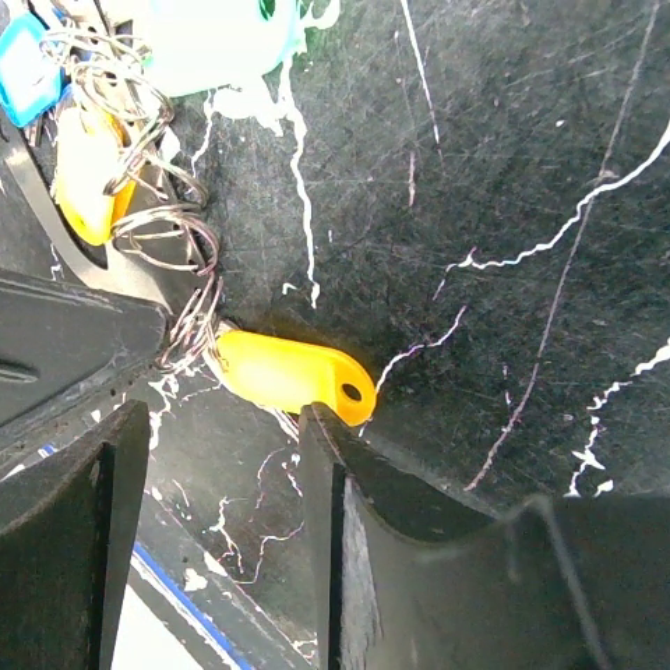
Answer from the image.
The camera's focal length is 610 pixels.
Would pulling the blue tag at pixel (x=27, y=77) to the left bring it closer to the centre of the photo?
no

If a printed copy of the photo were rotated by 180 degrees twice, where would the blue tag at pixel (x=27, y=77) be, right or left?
left

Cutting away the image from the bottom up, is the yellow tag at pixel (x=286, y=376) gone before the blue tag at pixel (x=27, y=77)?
yes

